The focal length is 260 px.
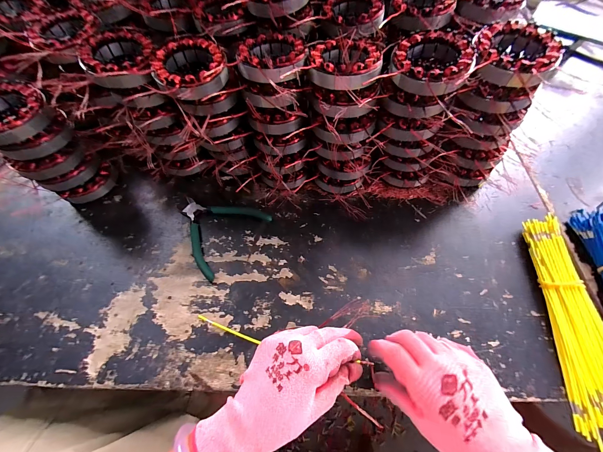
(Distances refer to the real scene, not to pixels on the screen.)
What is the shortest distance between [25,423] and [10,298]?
0.508 ft

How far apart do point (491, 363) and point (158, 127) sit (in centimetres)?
51.8

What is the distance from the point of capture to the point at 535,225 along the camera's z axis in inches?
14.13

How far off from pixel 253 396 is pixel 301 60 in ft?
1.168

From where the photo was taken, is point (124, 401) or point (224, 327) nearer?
point (224, 327)

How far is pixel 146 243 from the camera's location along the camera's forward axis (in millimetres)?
385

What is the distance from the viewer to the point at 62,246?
38.0cm

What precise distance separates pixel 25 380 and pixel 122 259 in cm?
15.9

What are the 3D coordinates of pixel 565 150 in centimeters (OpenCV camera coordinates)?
(45.6, -13.0, 44.4)

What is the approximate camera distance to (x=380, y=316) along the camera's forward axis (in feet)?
1.050

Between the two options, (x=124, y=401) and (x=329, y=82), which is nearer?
(x=329, y=82)

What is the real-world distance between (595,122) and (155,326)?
0.820m

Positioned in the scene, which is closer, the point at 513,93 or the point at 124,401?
the point at 513,93

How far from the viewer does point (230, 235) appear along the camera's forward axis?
1.289 feet

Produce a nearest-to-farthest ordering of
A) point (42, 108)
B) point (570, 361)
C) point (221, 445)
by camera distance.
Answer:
point (221, 445) → point (570, 361) → point (42, 108)

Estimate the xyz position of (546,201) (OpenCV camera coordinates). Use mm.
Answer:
(380, -39, 399)

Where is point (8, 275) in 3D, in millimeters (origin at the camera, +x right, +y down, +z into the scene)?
(-414, 70, 363)

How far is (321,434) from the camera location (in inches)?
27.52

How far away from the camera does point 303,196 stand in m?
0.424

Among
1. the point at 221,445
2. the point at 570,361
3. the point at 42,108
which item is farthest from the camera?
the point at 42,108

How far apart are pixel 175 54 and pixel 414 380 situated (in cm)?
43.8

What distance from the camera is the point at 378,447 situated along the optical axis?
0.689 meters

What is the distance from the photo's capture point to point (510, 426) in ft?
0.646
